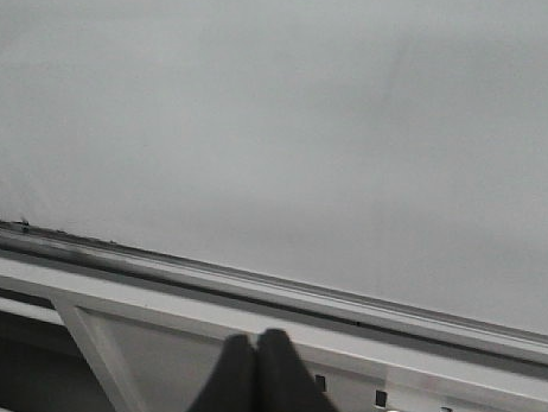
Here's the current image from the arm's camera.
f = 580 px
depth of the surface at column 299, row 17 (centimeters)	19.4
the surface at column 531, row 363 vs the surface at column 523, row 222 farther	surface at column 531, row 363
how much farther the surface at column 396, row 268 is than the surface at column 291, row 376 (centimeters)	17.6
3D distance between the surface at column 531, row 363 and the surface at column 396, row 268 (centimeters)	10.5
range to the surface at column 56, row 196 (centimeters)	31.2
